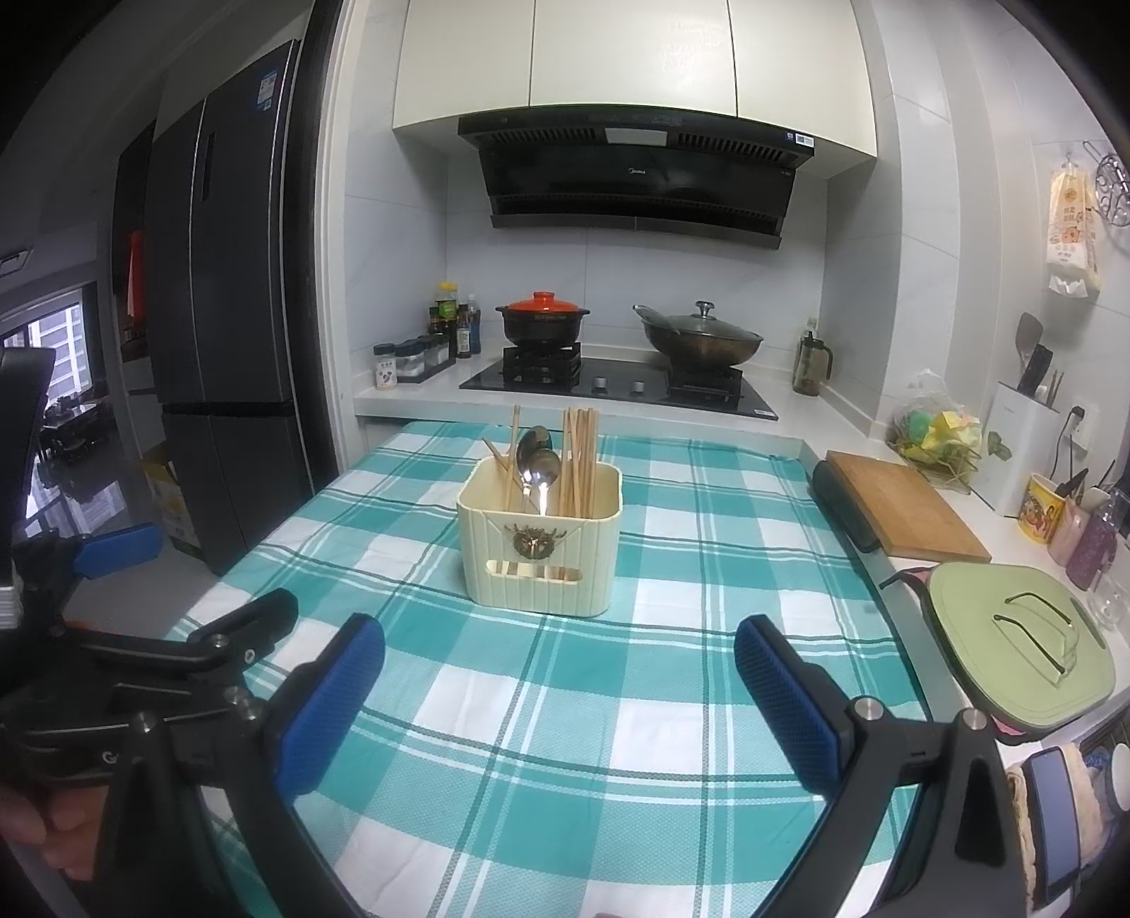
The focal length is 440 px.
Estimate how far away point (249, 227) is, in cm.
72.9
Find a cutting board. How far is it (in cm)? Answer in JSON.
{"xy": [908, 514], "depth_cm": 48.4}
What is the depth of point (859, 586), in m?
0.47
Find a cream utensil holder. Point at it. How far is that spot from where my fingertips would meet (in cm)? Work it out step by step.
Where the fingertips would meet: at (560, 608), depth: about 12.9 cm
Cream utensil holder: at (527, 562), depth: about 41.9 cm
Forward = object depth - fingertip depth = 41.9 - 12.9 = 29.0 cm
Right of the fingertips: about -3.0 cm
Down from the fingertips: about 3.5 cm
Total distance = sqrt(forward^2 + right^2 + down^2) = sqrt(29.0^2 + (-3.0)^2 + 3.5^2) = 29.4 cm
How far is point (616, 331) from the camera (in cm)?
132.7
